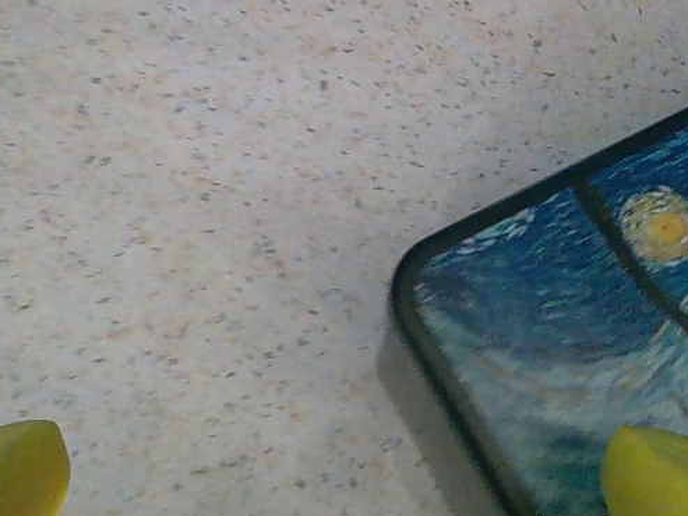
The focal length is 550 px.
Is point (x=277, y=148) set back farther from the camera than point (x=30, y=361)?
Yes
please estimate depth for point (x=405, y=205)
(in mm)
211 millimeters
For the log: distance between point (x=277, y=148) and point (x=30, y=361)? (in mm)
122 millimeters
